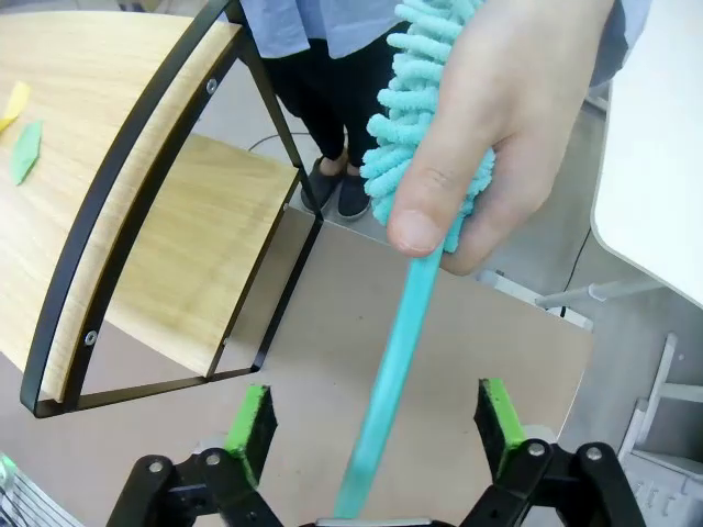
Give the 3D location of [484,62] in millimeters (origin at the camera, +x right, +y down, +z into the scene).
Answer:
(45, -67, 109)

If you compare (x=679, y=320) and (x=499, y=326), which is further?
(x=679, y=320)

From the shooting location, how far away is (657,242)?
424mm

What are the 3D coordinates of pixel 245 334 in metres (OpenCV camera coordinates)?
(-0.121, 0.075, 0.494)

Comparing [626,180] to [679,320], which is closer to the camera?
[626,180]

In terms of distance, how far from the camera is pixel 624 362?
3.972 feet

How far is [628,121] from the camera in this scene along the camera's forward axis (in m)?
0.448

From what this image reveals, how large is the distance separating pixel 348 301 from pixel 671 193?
0.490m

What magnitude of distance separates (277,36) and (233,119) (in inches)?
40.72

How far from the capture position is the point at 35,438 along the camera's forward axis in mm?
534

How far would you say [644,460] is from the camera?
1016mm

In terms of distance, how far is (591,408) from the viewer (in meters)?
1.210

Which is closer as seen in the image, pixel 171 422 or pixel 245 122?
pixel 171 422

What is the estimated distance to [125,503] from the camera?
0.077 m

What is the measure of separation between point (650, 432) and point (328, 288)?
1497 mm

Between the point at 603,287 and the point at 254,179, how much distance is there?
87.0 centimetres

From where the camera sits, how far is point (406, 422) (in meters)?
0.443

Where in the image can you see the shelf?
(132, 219)
